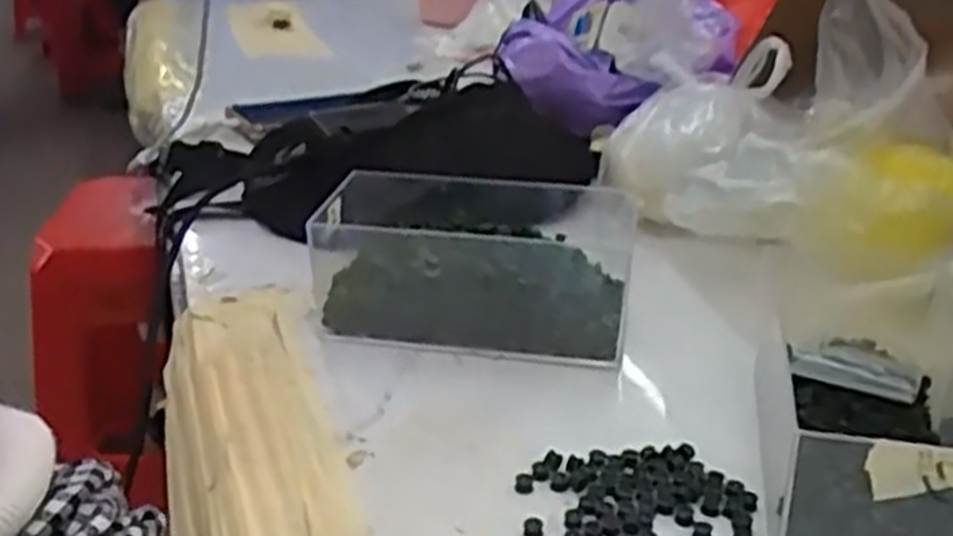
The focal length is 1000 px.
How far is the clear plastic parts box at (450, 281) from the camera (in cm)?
59.0
